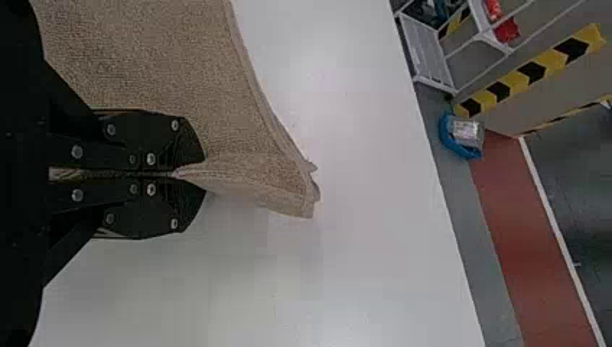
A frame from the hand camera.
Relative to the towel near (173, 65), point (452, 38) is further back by 1.944 meters.
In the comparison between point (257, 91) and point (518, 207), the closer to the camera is point (257, 91).
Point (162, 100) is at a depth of 0.232 meters.
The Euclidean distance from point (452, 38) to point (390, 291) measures 2.371 meters.
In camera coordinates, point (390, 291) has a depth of 0.273 meters.
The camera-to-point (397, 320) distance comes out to 0.265 meters.
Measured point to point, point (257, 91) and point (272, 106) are 0.019 meters apart.
